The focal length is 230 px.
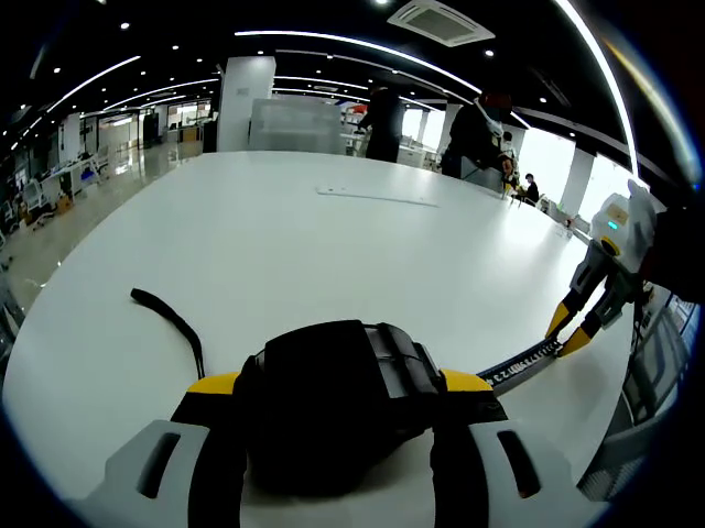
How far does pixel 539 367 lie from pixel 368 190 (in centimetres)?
47.9

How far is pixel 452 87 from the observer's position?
3.327m

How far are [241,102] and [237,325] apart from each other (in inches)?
167.56

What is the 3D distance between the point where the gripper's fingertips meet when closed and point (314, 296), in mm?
108

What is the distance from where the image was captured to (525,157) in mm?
3668

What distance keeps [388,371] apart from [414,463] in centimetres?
9.1

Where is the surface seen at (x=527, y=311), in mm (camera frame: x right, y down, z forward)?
(237, 48, 245)

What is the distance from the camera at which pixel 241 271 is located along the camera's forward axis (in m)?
0.219

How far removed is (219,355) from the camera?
0.141 metres

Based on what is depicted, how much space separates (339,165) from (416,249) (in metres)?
0.547

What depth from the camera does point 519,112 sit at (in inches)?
122.36

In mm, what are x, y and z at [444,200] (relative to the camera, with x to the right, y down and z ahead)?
(269, -211, 602)

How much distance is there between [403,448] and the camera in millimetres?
109

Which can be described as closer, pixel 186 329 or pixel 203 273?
pixel 186 329

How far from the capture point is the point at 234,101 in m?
2.730

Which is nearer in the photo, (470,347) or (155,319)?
(155,319)

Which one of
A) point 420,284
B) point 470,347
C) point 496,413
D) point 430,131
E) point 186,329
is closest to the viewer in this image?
point 496,413

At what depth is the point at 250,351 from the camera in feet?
0.494

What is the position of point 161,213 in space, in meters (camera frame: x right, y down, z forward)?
(-0.321, -0.106, 0.298)

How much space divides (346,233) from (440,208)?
1.034 ft

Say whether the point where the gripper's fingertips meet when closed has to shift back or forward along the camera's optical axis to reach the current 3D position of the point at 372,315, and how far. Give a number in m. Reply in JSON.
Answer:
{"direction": "forward", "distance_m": 0.087}

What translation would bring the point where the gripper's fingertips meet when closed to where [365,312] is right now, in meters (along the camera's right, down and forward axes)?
(0.011, -0.026, 0.088)

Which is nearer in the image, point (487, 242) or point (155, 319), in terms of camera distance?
point (155, 319)

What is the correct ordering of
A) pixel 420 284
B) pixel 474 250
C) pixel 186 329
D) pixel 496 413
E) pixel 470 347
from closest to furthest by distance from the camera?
pixel 496 413
pixel 186 329
pixel 470 347
pixel 420 284
pixel 474 250

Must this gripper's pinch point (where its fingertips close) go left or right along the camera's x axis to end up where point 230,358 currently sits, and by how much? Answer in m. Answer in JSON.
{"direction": "left", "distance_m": 0.086}

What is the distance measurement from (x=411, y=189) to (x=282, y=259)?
0.503 metres

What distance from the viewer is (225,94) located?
2.583 metres
